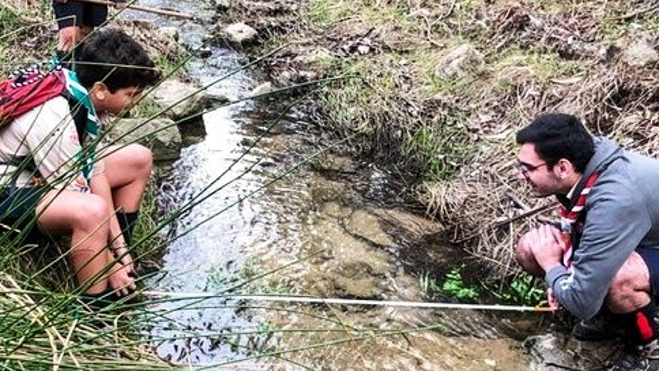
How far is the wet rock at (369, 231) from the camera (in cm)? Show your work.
Endpoints: (347, 219), (394, 243)
Actual span ≈ 26.9 cm
Apparent span = √((394 - 347)² + (243 - 219)²) = 53 px
Focal length ≈ 710 px
Distance from the camera = focal length · actual span / apparent span = 710 · 26.9 / 53 = 360.4 cm
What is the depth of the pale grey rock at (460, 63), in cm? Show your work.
Endpoints: (435, 71), (483, 54)
Actual span ≈ 32.9 cm
Apparent span = √((483 - 435)² + (71 - 54)²) = 51 px
Distance from the camera = focal length · actual span / apparent span = 710 · 32.9 / 51 = 458.0 cm
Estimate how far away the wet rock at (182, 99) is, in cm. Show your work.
Endpoints: (152, 97), (206, 97)
Actual span ≈ 34.5 cm
Apparent span = 206 - 152 = 54 px
Distance from the camera = focal length · actual span / apparent span = 710 · 34.5 / 54 = 453.6 cm
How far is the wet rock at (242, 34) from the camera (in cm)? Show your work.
Endpoints: (221, 34), (258, 34)
Actual span ≈ 30.8 cm
Apparent span = 258 - 221 = 37 px
Distance from the camera = focal length · actual span / apparent span = 710 · 30.8 / 37 = 591.0 cm
